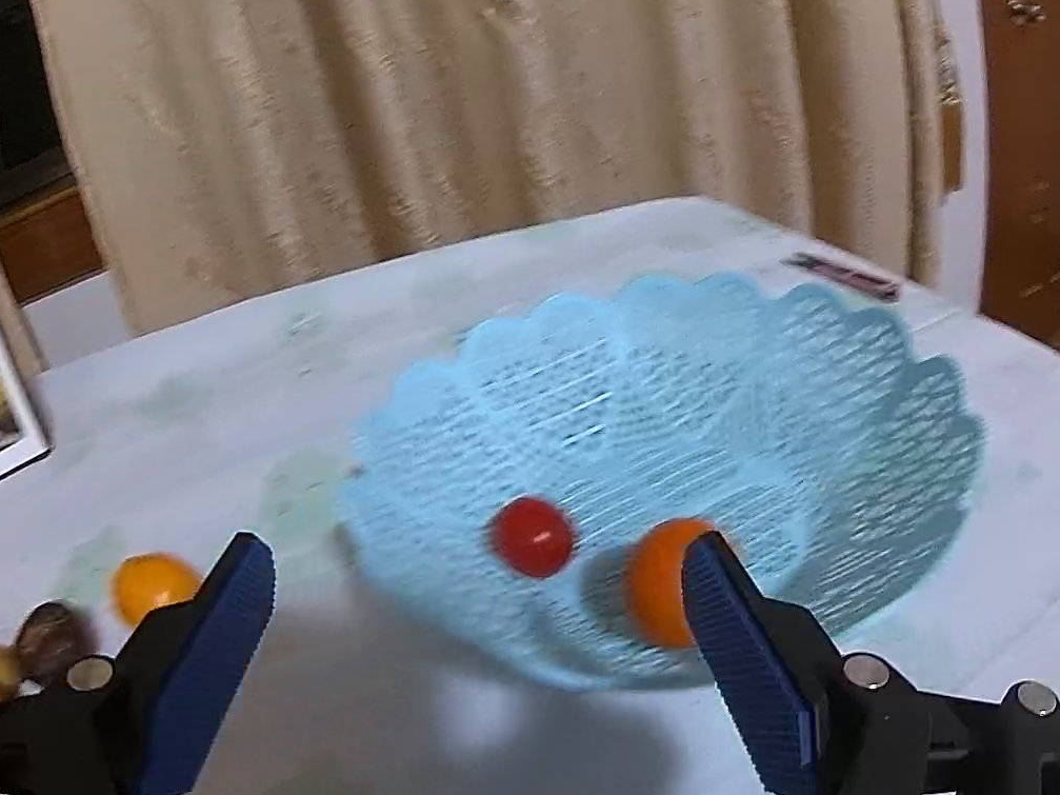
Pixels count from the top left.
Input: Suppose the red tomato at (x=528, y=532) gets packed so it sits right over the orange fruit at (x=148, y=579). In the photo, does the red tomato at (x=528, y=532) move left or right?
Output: left
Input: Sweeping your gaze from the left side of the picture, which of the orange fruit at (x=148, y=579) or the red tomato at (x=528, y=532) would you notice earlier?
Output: the orange fruit
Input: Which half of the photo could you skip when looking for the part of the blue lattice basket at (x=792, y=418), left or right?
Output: left
